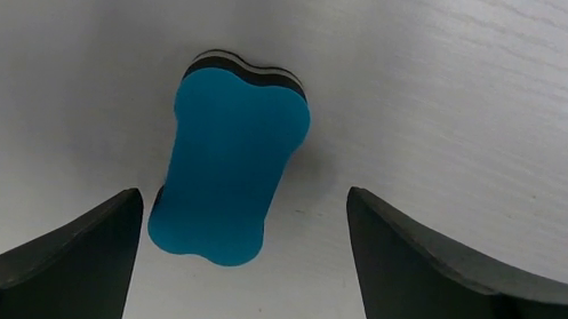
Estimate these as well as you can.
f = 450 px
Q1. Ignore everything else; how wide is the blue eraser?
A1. 3.5 cm

